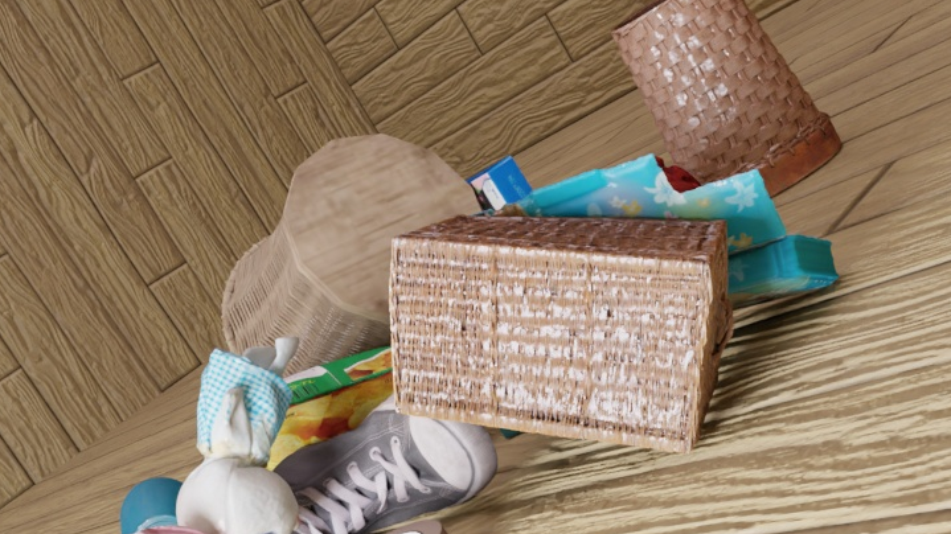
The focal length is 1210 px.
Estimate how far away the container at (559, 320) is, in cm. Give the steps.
Endpoints: (390, 328), (732, 328)
True span ≈ 20.9 cm
Apparent span = 732 - 390 = 342 px
Distance from the camera = focal length × true span / apparent span = 1210 × 20.9 / 342 = 73.9 cm
